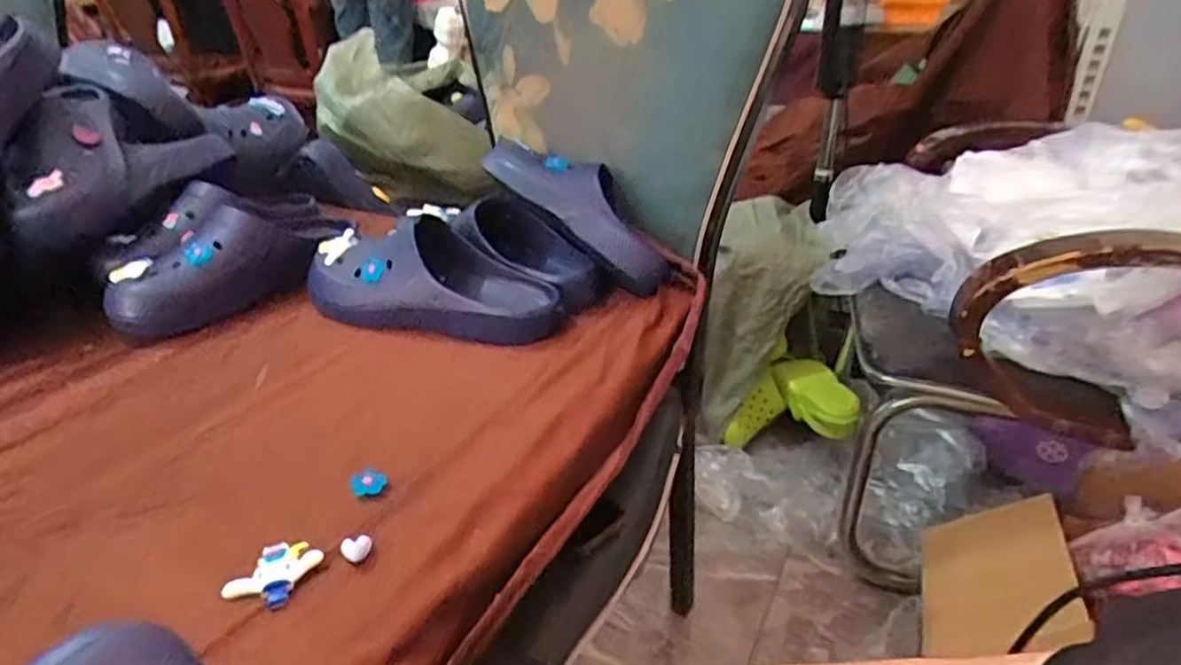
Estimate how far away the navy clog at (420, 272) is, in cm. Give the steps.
Edge pixels: (309, 269), (561, 302)
Actual size ≈ 26.5 cm
Apparent size = √((561 - 309)² + (302 - 269)²) = 254 px
Focal length ≈ 710 px
Depth = focal length × actual size / apparent size = 710 × 26.5 / 254 = 74.1 cm
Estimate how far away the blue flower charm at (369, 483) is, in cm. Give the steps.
Edge pixels: (349, 483), (388, 483)
Actual size ≈ 2.9 cm
Apparent size = 388 - 349 = 39 px
Depth = focal length × actual size / apparent size = 710 × 2.9 / 39 = 52.8 cm
